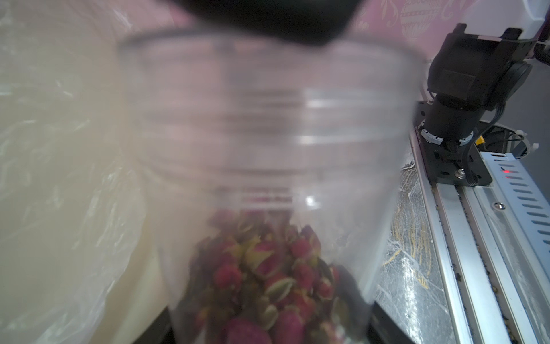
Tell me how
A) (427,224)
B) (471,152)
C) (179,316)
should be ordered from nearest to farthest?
1. (179,316)
2. (427,224)
3. (471,152)

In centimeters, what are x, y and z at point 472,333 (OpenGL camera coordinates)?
(18.3, -14.1, -17.7)

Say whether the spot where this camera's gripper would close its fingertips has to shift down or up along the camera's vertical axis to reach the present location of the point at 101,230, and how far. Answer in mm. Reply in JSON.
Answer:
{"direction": "up", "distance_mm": 22}

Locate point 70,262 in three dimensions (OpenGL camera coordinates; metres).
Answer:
(-0.088, -0.038, -0.084)

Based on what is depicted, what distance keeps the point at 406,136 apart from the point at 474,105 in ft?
0.330

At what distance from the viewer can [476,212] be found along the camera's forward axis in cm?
24.8

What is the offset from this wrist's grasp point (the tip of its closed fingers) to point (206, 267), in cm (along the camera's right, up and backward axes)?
(-5.7, -2.8, -7.0)

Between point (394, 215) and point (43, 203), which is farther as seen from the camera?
point (394, 215)

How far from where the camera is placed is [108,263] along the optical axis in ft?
0.318

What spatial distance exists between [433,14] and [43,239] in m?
0.722

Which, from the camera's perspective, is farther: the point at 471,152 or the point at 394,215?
the point at 471,152

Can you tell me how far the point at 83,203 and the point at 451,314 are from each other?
0.301 m

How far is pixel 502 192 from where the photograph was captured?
0.257 m

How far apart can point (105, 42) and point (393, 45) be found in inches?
25.64

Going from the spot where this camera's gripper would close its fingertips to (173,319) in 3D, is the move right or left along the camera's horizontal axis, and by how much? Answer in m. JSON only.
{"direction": "left", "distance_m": 0.034}

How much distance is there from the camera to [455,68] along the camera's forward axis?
247 millimetres

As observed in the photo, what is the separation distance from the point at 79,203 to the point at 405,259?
28.9cm

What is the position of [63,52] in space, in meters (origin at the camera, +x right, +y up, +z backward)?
(-0.084, 0.044, -0.077)

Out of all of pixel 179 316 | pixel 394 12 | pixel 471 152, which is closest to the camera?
pixel 179 316

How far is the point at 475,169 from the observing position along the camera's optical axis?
0.277 meters

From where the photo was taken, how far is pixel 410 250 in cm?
22.8

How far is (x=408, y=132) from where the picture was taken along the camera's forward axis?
357 millimetres

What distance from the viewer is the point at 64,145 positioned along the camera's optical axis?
0.259 ft

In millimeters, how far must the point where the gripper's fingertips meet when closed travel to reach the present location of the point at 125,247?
81

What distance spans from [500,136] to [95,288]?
52.2 centimetres

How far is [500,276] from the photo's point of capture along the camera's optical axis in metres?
0.200

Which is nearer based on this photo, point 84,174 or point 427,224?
point 84,174
